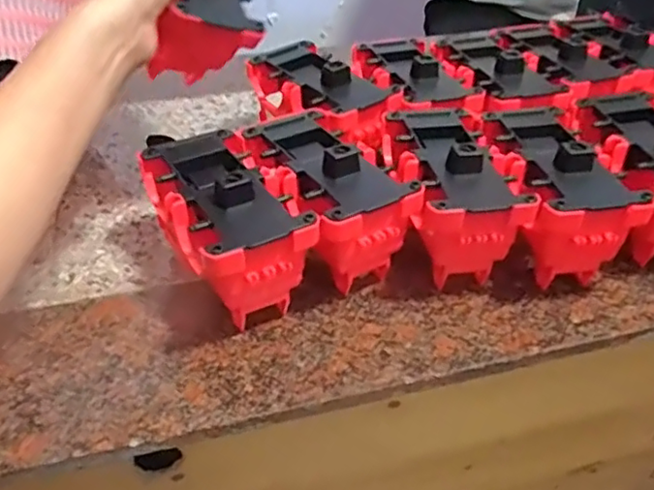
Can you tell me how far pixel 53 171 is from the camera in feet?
1.076

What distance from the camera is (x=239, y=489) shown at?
22.28 inches

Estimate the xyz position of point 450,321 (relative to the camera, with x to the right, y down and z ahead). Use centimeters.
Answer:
(9.1, 5.6, 45.5)

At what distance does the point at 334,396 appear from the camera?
1.318 ft

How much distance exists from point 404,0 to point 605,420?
1.388 m

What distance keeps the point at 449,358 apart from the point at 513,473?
341 millimetres

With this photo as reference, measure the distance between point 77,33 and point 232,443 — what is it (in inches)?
13.40

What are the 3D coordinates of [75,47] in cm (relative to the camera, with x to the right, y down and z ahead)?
(-14.1, -11.0, 34.5)

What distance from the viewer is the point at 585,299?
1.556 feet

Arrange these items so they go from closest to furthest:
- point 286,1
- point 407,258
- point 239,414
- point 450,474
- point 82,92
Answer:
point 82,92
point 239,414
point 407,258
point 450,474
point 286,1

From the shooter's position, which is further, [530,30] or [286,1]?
[286,1]

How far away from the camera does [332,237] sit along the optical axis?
411mm

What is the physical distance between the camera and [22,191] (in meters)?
0.312

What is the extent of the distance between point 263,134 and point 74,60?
0.180 meters

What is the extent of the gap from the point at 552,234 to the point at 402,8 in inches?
57.87

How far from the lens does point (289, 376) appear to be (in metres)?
0.413

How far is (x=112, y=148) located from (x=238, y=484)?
357mm

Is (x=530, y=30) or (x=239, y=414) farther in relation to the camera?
(x=530, y=30)

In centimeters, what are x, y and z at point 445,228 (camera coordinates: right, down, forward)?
(8.1, -1.2, 42.0)

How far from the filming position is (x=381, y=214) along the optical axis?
0.432m

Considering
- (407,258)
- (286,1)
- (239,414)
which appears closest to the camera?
(239,414)

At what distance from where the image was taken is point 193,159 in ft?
1.516
